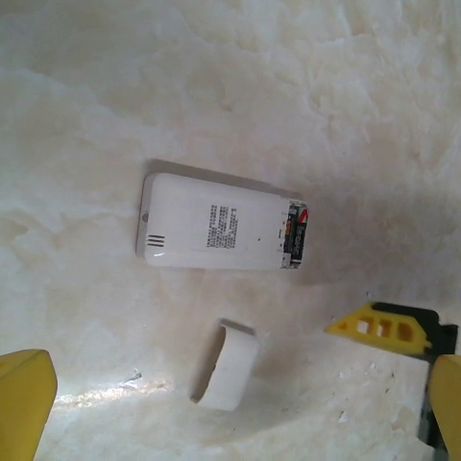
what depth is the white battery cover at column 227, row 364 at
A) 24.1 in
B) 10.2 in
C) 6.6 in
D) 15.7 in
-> B
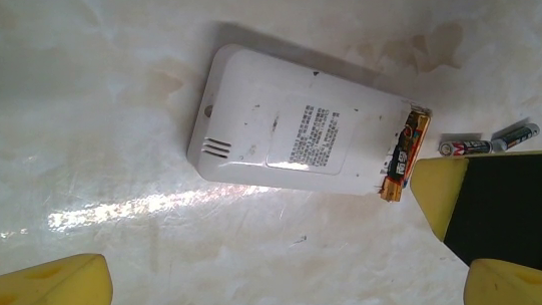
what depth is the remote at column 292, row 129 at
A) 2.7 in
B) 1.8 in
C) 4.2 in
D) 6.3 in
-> D
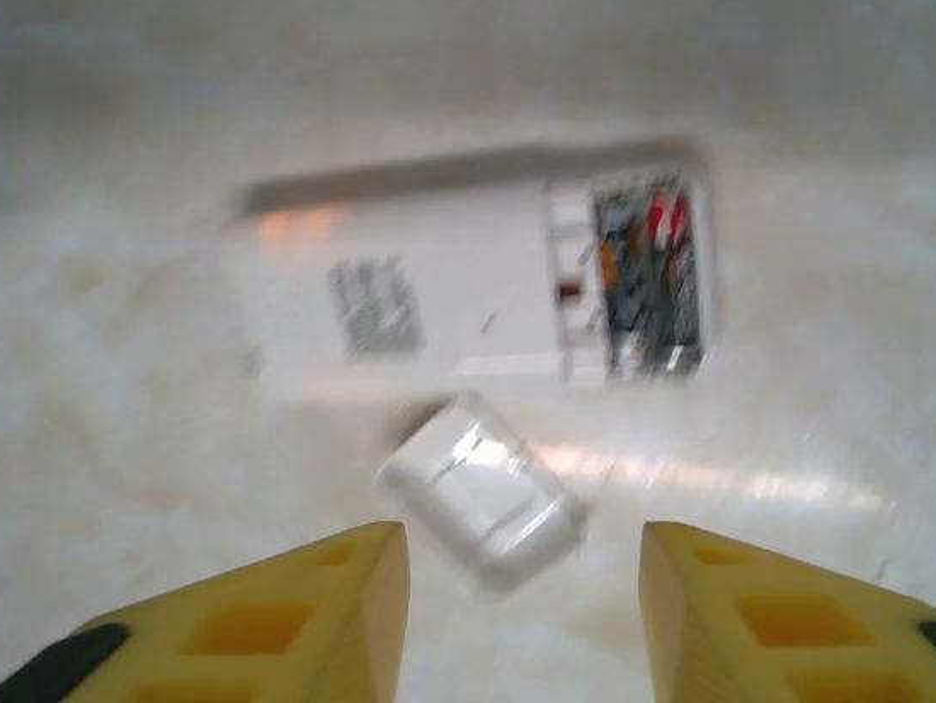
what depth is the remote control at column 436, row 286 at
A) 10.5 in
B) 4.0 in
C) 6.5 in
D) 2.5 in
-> C
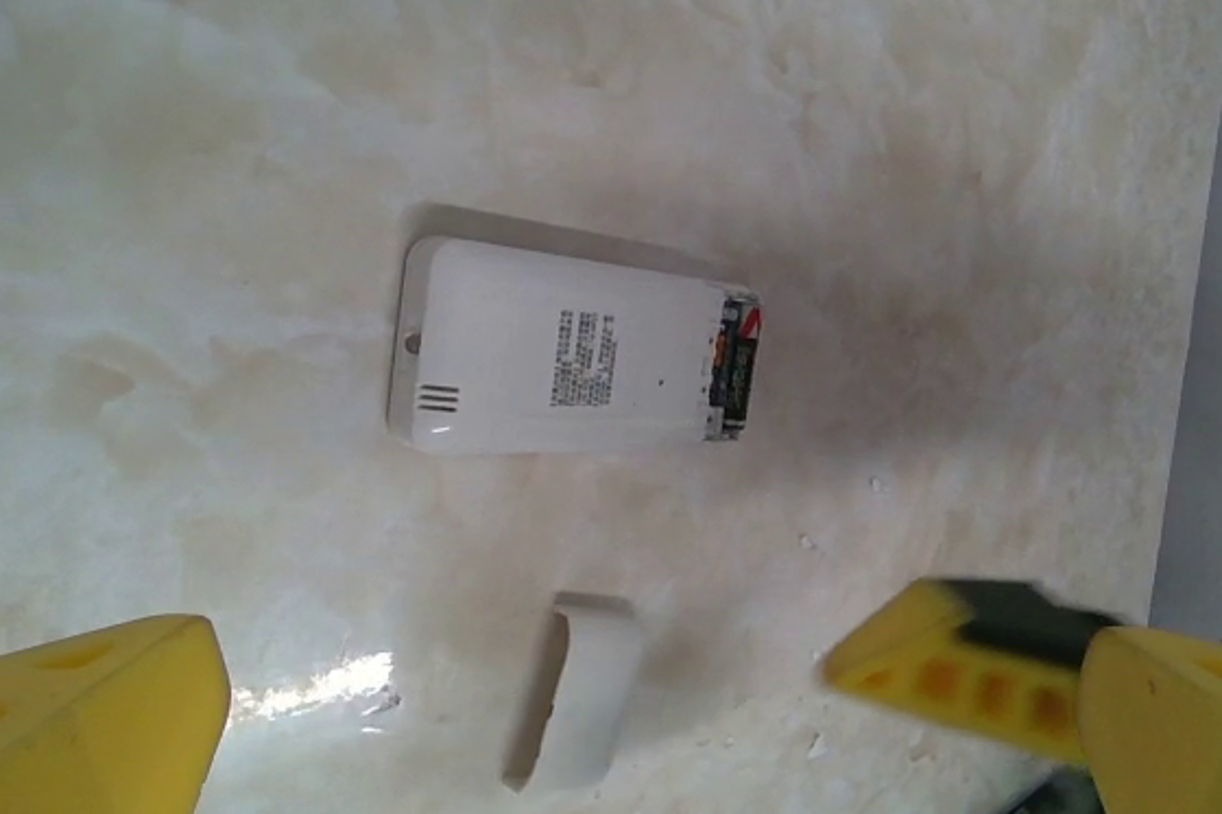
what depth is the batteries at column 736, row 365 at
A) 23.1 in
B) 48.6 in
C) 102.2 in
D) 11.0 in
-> D
